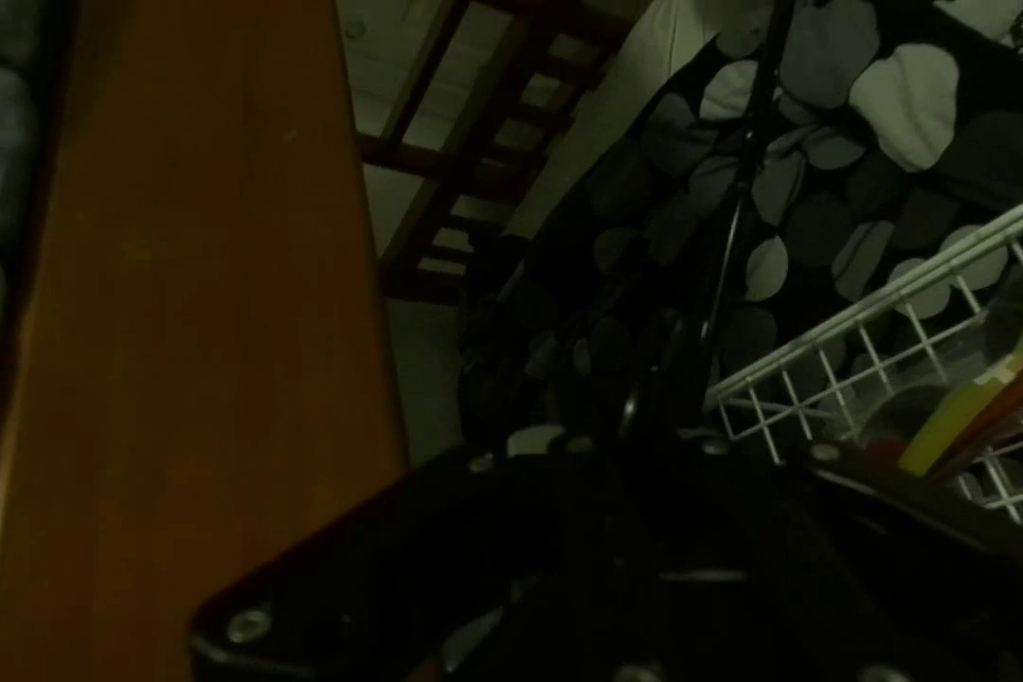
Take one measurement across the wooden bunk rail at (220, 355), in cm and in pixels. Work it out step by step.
Real span ~ 8.9 cm
Opposite edges: (23, 317), (396, 390)
Span in pixels = sqrt((396 - 23)**2 + (390 - 317)**2) = 380 px
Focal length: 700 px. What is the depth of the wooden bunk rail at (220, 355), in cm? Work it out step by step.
Distance = focal length * real span / span in pixels = 700 * 8.9 / 380 = 16.4 cm
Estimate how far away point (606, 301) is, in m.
1.036
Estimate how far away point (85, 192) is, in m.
0.179
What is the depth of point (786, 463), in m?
0.121
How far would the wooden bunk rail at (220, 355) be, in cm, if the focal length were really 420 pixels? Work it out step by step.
Distance = focal length * real span / span in pixels = 420 * 8.9 / 380 = 9.8 cm
